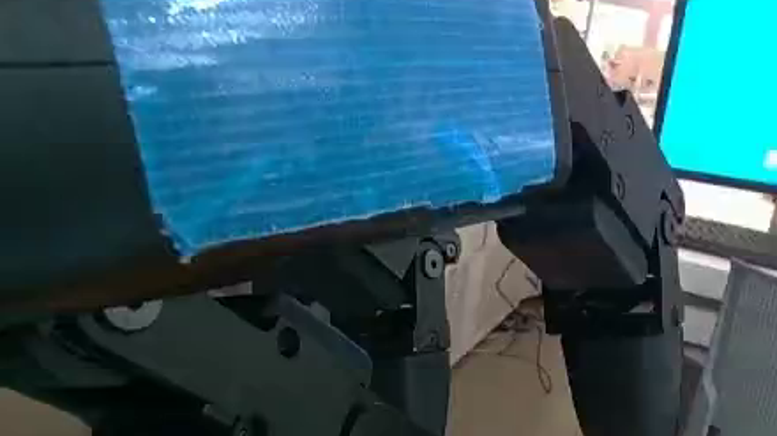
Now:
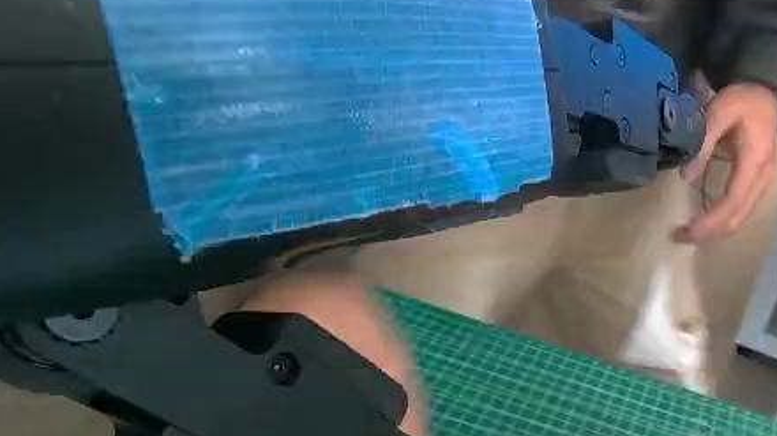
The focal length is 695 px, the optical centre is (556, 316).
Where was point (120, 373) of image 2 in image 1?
on the gripper
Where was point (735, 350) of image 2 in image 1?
out of view
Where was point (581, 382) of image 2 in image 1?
out of view
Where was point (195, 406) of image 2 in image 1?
on the gripper
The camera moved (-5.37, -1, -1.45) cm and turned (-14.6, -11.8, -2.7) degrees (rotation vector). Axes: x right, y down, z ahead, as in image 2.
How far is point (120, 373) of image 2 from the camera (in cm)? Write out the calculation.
Match in image 1: it moves with the camera, so can't triangulate
Estimated depth ~ 6.9 cm
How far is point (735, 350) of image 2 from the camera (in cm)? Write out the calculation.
Match in image 1: out of view, so can't triangulate
Estimated depth ~ 165.7 cm
